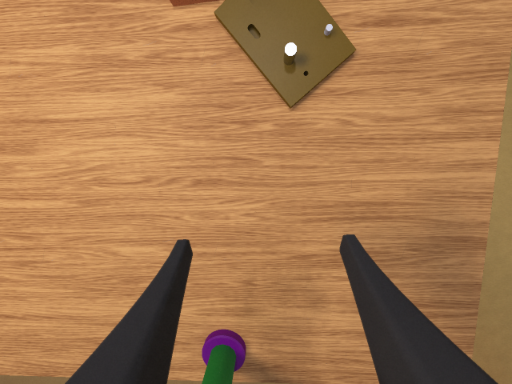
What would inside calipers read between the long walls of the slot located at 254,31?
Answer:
approx. 0.5 inches
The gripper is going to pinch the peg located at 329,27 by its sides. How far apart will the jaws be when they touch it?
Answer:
approx. 0.4 inches
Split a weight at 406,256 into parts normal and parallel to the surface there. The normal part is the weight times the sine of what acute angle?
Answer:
approx. 90 degrees
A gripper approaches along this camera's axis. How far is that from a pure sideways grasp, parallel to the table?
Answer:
approx. 80 degrees
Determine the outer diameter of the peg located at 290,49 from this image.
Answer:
approx. 0.7 inches
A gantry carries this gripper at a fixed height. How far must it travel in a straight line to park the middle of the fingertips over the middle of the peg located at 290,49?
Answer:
approx. 7.9 inches
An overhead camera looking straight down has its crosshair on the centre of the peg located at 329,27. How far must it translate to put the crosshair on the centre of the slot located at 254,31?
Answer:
approx. 4.6 inches
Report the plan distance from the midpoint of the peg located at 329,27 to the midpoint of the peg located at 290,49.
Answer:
approx. 2.8 inches
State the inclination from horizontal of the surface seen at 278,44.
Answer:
approx. 0 degrees
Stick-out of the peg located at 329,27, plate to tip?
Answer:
approx. 0.6 inches
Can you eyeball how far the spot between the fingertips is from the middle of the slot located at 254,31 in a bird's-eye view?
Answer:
approx. 9.6 inches
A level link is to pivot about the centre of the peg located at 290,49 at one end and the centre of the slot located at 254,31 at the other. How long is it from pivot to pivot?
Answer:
approx. 2.8 inches
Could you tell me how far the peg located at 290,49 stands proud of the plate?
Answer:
approx. 1.6 inches
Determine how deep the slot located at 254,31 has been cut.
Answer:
approx. 0.5 inches
